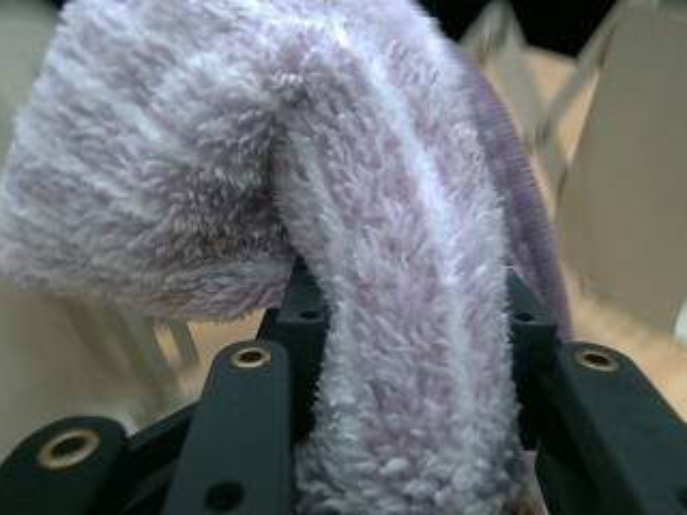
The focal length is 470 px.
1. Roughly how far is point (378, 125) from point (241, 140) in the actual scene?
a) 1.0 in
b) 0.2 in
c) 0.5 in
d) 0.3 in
a) 1.0 in
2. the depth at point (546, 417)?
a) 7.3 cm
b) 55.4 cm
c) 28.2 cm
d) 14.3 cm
a) 7.3 cm
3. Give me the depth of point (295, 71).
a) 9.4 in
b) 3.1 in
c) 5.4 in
b) 3.1 in
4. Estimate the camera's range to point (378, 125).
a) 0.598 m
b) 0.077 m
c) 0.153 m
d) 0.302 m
b) 0.077 m
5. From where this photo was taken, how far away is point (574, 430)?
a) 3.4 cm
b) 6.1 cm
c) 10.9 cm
b) 6.1 cm
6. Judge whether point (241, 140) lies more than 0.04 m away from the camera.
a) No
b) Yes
b) Yes
